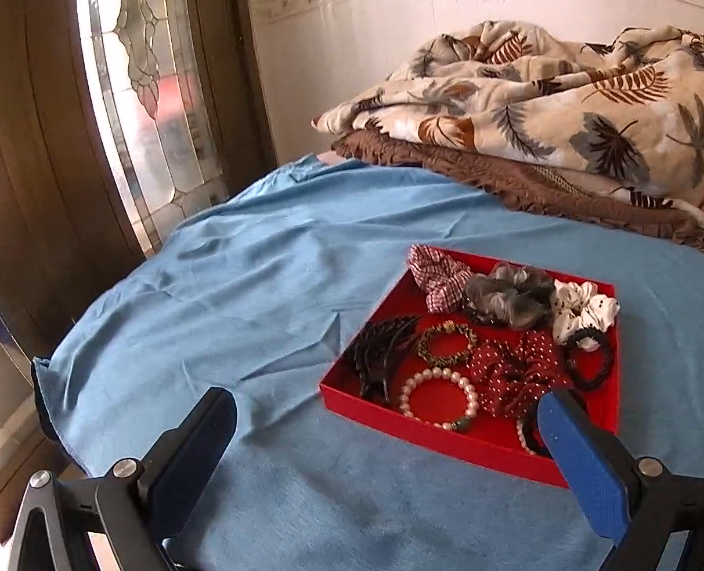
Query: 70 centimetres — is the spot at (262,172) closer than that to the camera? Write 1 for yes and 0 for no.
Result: 0
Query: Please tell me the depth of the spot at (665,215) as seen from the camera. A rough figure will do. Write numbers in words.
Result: forty-two centimetres
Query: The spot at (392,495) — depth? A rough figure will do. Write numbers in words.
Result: twenty-two centimetres
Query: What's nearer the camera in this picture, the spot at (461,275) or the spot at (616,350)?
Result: the spot at (616,350)
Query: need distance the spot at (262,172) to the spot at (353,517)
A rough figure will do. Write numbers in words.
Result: one hundred twenty-two centimetres
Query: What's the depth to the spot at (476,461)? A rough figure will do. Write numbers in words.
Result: twenty-three centimetres
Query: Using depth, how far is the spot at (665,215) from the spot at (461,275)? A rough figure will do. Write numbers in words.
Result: forty-two centimetres
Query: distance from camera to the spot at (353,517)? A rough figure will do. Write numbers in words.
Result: twenty-one centimetres
